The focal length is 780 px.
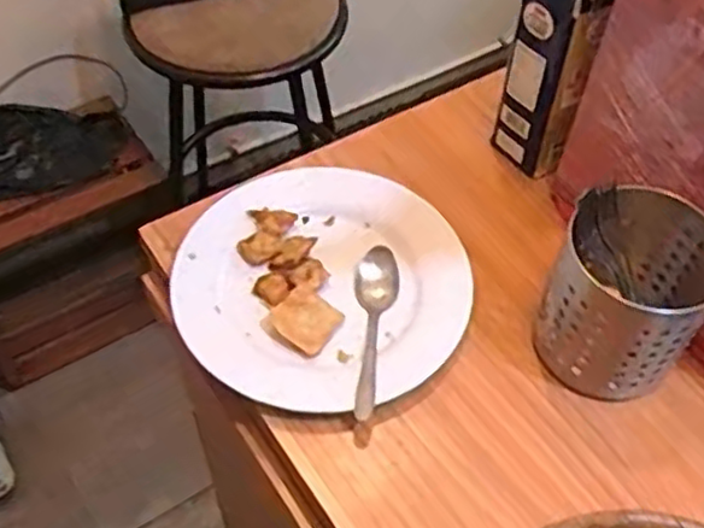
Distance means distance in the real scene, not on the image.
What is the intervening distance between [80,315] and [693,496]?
1.610 m

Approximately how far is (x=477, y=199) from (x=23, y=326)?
1.472 meters

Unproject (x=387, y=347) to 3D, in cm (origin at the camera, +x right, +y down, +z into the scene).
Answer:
(3.0, 7.0, 65.6)

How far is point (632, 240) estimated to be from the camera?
2.095ft

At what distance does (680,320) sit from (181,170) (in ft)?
4.638

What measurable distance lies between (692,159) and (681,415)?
8.03 inches

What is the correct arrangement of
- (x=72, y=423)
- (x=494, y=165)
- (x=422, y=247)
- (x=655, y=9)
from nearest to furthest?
(x=655, y=9)
(x=422, y=247)
(x=494, y=165)
(x=72, y=423)

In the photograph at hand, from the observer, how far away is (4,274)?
1932 millimetres

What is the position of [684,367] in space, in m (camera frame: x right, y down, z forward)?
(0.276, 0.086, 0.641)

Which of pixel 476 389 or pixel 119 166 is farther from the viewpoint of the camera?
pixel 119 166

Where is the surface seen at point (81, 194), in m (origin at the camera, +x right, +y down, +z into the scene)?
(-0.529, -0.136, 1.559)

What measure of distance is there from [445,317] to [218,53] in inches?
35.91

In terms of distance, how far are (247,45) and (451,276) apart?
35.24 inches

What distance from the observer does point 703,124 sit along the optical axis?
57.4 cm

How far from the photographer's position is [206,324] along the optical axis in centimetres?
65.9

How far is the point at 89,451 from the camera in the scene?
6.017 ft

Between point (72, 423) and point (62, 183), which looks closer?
point (62, 183)

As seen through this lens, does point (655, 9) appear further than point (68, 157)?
No

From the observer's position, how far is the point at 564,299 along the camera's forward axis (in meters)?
0.589

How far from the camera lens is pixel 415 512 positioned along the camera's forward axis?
60.1cm

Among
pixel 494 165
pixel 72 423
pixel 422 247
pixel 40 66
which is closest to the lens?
pixel 422 247

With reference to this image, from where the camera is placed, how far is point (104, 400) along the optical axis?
1.849 m

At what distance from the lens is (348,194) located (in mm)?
752
